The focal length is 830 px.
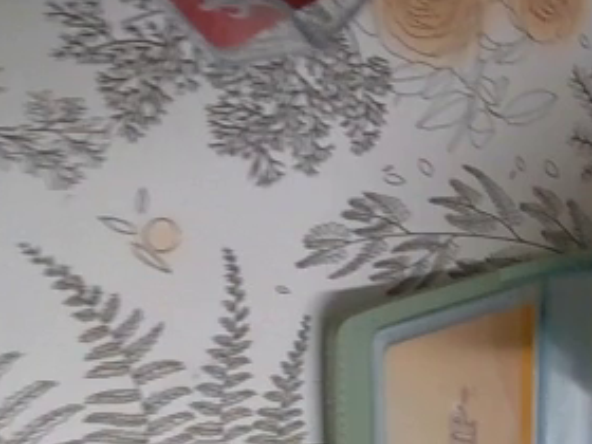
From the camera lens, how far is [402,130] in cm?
20.1

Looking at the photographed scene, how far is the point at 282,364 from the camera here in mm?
194

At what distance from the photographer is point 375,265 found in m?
0.204

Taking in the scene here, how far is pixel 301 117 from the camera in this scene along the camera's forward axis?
7.28 inches

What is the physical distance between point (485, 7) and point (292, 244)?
3.11 inches

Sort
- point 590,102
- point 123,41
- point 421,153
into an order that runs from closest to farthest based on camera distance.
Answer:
point 123,41 → point 421,153 → point 590,102

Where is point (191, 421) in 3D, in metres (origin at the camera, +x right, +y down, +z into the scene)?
(-0.023, 0.045, 0.183)

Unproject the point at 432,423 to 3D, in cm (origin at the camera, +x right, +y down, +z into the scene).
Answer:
(3.6, 5.3, 21.4)

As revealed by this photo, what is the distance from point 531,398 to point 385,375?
0.186ft

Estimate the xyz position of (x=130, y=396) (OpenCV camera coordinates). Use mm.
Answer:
(-35, 37, 174)

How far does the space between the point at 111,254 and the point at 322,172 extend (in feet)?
0.173

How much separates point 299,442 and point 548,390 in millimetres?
82

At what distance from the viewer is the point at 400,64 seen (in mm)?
197

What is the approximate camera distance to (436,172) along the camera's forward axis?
0.687ft

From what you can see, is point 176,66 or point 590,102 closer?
point 176,66

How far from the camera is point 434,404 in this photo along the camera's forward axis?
21.3cm

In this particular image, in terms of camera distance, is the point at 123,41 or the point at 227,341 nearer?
the point at 123,41

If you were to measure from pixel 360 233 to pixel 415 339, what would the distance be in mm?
31

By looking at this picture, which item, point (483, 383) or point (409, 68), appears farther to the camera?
point (483, 383)

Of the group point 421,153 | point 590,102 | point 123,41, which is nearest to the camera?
point 123,41

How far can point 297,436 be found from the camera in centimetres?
20.0

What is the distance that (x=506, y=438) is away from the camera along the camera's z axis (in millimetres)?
231
